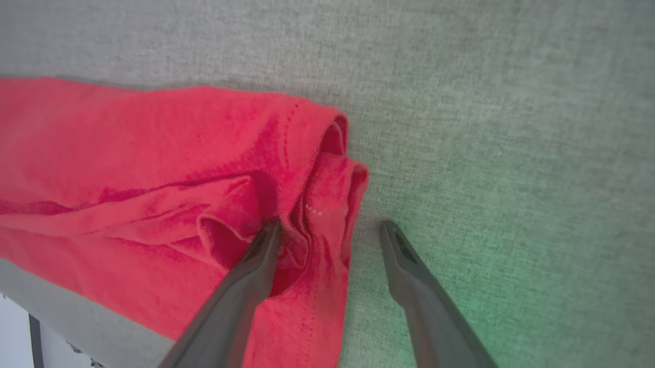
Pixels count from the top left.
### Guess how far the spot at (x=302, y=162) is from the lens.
3.4 in

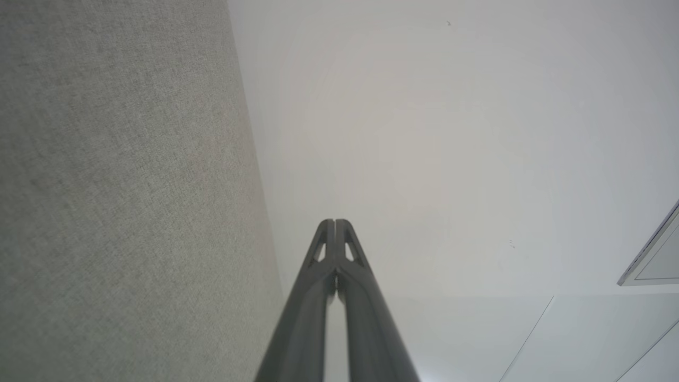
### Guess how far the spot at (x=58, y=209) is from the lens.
4.7 in

